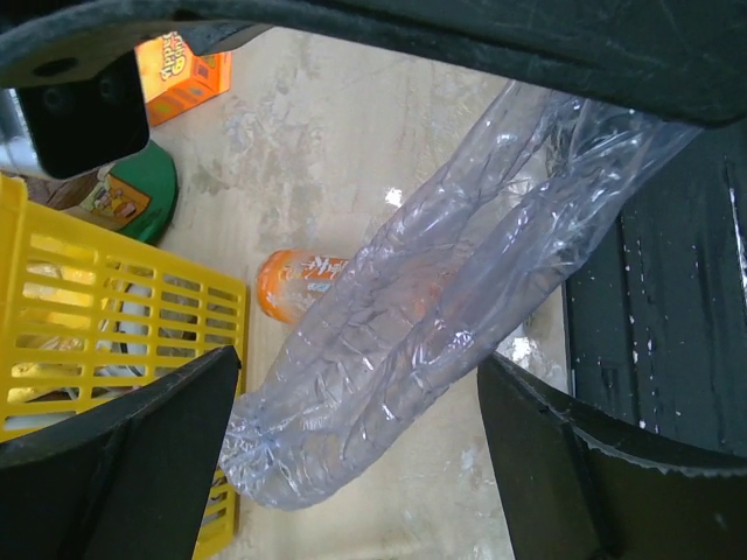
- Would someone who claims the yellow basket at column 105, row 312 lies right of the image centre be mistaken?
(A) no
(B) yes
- (B) yes
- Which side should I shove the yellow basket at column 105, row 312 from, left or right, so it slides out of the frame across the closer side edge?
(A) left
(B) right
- (B) right
